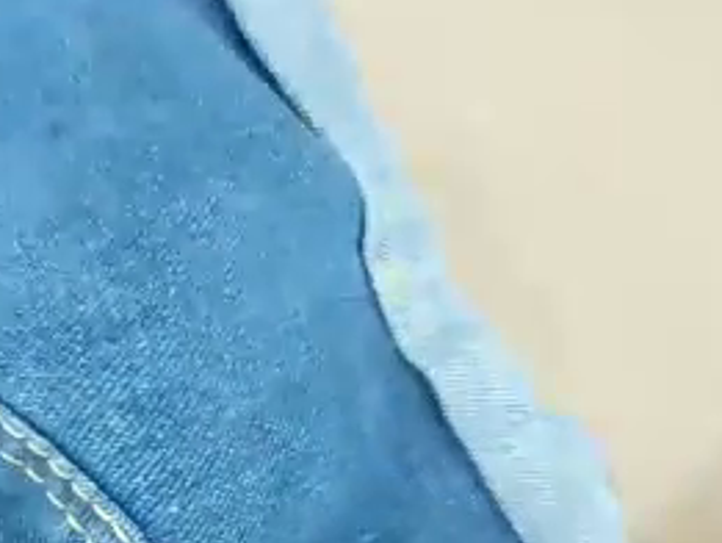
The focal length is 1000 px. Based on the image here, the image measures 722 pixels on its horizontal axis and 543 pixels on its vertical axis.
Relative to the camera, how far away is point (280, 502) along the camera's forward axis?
0.439ft

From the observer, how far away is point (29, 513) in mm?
122

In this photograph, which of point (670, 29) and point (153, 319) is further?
point (670, 29)

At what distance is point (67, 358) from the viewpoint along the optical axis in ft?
0.412

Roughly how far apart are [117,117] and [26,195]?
0.020m

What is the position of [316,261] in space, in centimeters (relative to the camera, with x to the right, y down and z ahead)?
(-0.7, -0.2, 15.6)

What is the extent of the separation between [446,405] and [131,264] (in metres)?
0.064

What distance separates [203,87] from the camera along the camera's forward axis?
158 millimetres

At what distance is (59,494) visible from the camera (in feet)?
0.391

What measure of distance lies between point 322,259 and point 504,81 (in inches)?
7.20

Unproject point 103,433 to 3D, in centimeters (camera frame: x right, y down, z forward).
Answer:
(-3.2, 2.0, 12.3)

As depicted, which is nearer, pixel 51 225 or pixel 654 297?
pixel 51 225

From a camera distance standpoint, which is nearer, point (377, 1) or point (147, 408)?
point (147, 408)

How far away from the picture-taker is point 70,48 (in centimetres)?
15.0

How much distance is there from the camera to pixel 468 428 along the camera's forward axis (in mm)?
173

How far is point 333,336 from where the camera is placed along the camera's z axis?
15.2 centimetres

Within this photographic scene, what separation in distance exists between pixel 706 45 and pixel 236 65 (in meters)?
0.229

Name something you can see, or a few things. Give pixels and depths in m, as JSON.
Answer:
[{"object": "denim garment", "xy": [84, 386], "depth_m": 0.125}]
